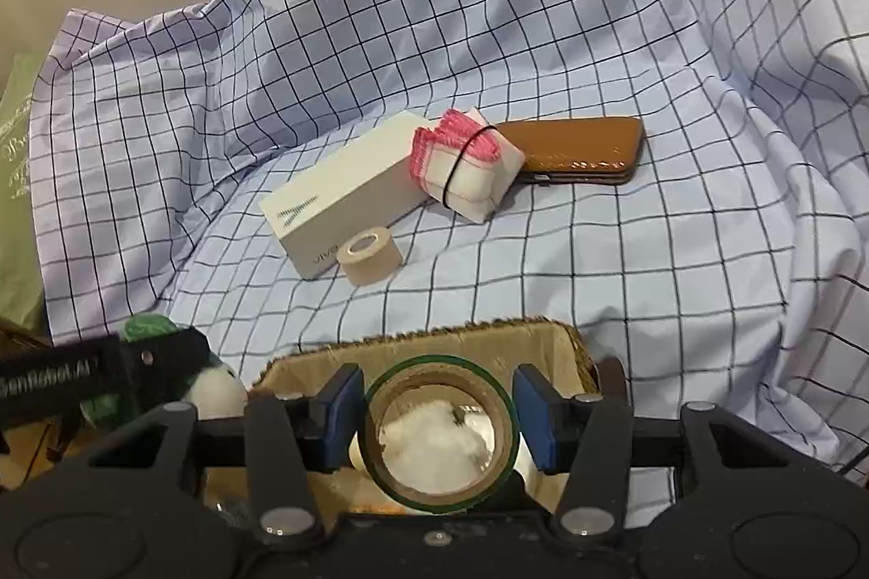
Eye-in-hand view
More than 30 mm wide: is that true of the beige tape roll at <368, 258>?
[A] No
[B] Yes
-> [B]
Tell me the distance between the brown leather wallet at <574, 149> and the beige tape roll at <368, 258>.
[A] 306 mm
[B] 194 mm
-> [B]
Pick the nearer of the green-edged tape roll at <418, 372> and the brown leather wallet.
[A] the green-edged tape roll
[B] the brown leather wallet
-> [A]
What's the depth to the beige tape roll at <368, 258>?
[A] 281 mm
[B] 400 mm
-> [B]
